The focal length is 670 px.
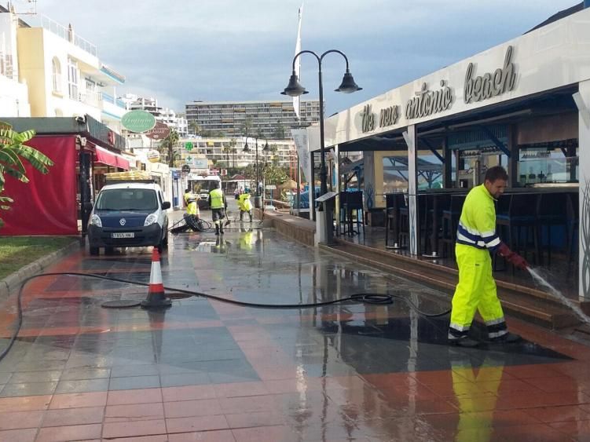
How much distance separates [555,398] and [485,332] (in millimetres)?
2320

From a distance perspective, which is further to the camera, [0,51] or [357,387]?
[0,51]

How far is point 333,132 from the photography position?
1898 cm

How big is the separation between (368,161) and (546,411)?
19886mm

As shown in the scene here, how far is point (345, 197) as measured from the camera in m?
18.0

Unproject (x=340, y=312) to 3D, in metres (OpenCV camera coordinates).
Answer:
(0.60, 1.21, 8.87)

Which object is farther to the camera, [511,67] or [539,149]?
[539,149]

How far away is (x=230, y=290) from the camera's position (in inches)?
425

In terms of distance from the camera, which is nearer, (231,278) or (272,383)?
(272,383)

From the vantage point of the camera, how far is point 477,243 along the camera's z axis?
6.66m

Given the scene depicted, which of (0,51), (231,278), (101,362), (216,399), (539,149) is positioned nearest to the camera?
(216,399)

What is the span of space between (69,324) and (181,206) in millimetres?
53558

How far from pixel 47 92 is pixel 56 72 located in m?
2.50

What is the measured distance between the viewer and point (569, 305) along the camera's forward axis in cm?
744

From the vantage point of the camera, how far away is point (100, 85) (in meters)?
50.3

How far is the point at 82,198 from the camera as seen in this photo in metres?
21.3

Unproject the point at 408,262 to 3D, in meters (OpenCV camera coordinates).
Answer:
(2.10, 0.77, 12.46)

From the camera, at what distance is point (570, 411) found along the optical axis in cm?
500

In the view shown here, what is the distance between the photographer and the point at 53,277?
12.4 m

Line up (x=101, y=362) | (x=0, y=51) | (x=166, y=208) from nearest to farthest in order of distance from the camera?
(x=101, y=362)
(x=166, y=208)
(x=0, y=51)

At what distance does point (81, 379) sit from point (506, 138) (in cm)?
1184

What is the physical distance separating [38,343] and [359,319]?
380 centimetres

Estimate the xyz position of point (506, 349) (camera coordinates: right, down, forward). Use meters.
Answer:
(2.13, 1.30, 6.79)
